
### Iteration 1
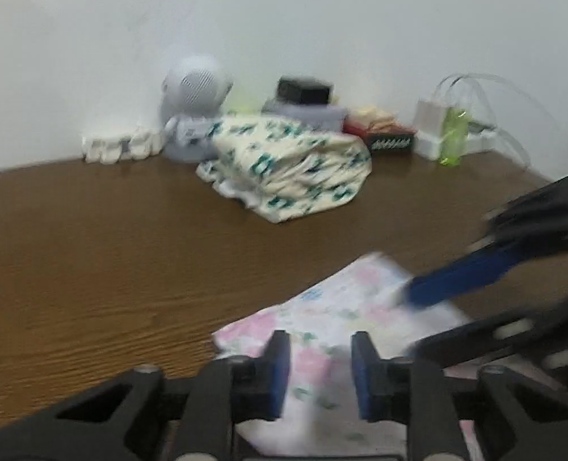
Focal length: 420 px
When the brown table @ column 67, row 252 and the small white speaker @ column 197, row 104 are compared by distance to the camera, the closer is the brown table.
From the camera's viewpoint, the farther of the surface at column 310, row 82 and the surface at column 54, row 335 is the surface at column 310, row 82.

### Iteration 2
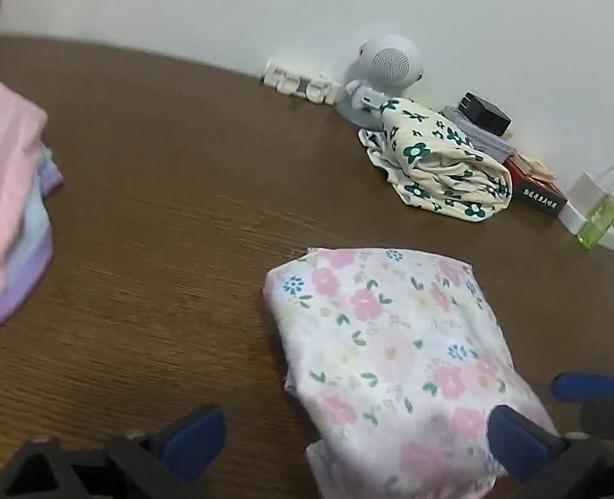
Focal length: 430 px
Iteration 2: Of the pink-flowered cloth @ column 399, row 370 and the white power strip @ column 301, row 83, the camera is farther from the white power strip.
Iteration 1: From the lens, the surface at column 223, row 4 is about 518 millimetres away.
